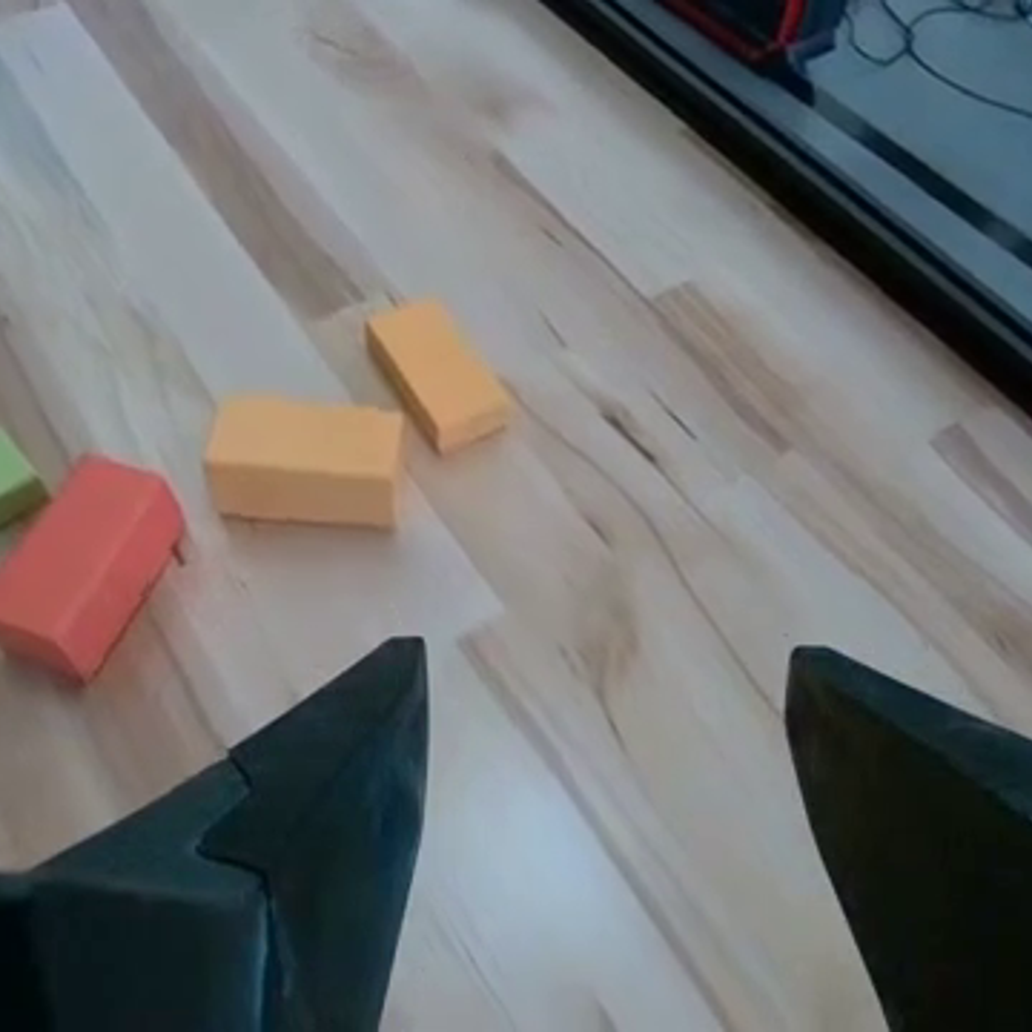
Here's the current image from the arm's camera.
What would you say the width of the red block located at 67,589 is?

3.9 centimeters

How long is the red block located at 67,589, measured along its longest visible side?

6.5 centimeters

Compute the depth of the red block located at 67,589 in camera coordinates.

26.6 centimeters

